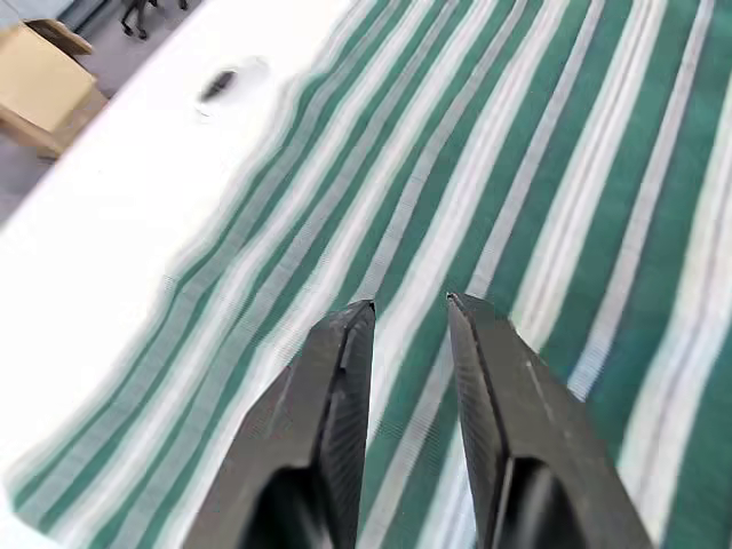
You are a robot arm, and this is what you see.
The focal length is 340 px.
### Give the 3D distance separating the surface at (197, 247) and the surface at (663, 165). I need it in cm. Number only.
23.2

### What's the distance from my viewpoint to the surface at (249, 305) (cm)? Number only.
18.0

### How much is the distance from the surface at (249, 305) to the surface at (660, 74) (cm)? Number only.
22.1

